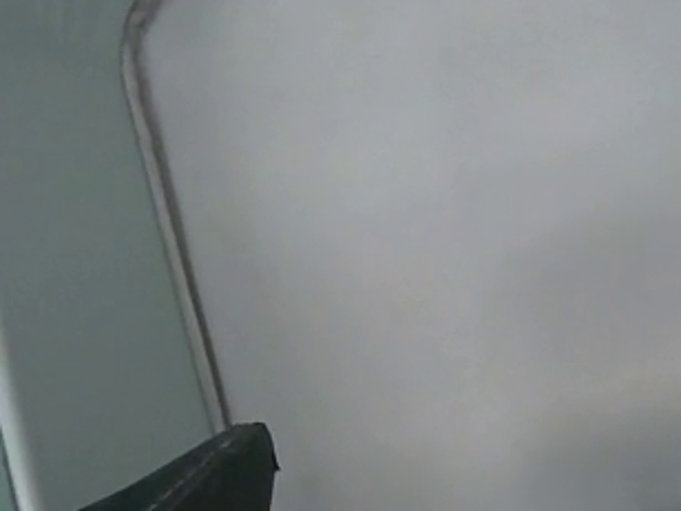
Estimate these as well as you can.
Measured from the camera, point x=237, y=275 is 9.9 in away.
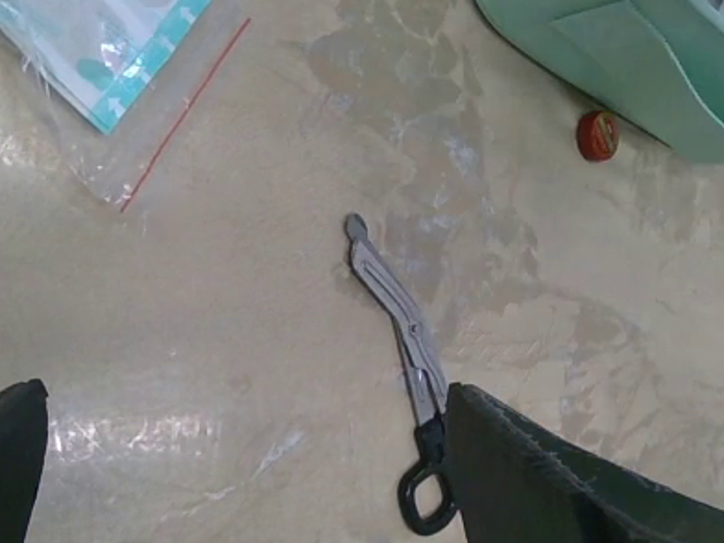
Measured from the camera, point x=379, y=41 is 11.5 in away.
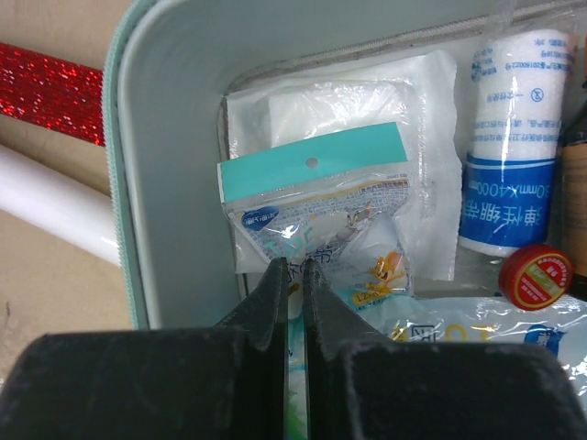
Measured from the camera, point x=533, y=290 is 5.2 in away.
